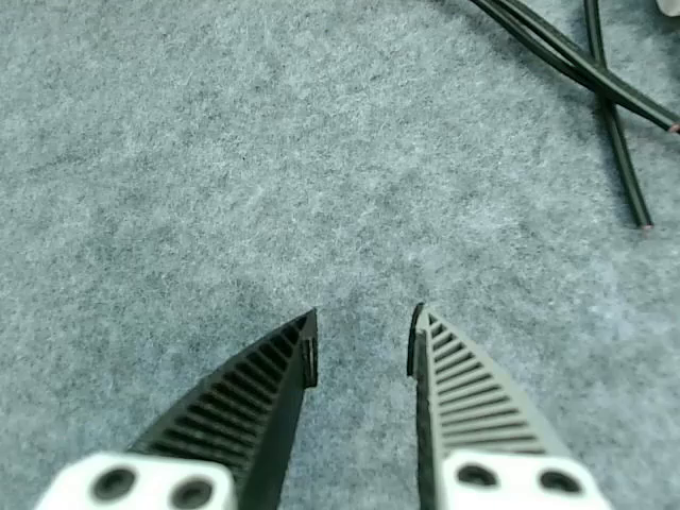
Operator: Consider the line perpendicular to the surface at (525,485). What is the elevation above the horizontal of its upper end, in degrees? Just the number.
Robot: 38
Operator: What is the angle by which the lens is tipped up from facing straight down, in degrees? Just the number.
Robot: 20
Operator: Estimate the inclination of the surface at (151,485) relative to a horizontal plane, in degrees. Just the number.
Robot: 51
